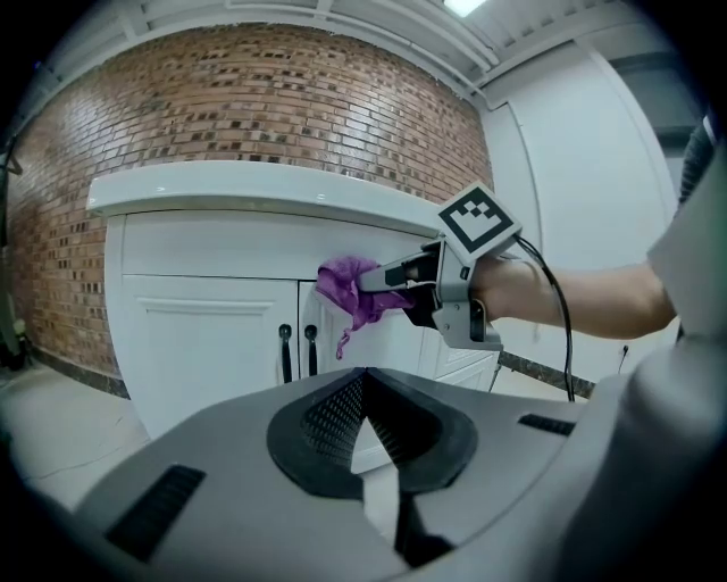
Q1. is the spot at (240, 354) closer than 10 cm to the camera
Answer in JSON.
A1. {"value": false}

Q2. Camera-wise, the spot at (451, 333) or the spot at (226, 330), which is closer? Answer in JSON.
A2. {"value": "spot at (451, 333)"}

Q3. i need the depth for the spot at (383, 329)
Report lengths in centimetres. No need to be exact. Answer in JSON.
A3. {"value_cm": 29}

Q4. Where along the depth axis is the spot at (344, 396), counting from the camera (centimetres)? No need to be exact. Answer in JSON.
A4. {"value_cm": 8}

